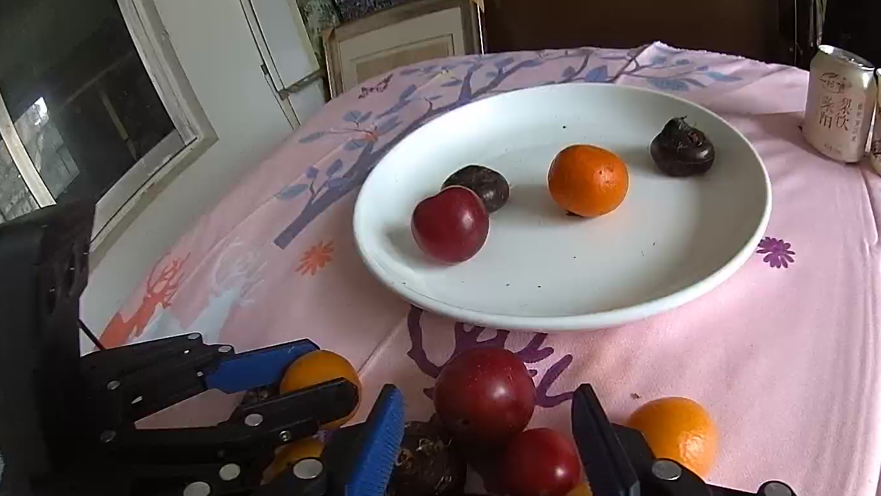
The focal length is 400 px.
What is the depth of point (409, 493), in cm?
12.9
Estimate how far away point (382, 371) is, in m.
0.194
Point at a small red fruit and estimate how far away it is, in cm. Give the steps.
Location: (449, 222)
Edge pixels: (417, 243), (485, 208)
Span in pixels = sqrt((485 - 417)**2 + (243 - 208)**2) = 76 px
Actual span ~ 4.0 cm
Depth = focal length * actual span / span in pixels = 400 * 4.0 / 76 = 21.1 cm
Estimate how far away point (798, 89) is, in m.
0.302
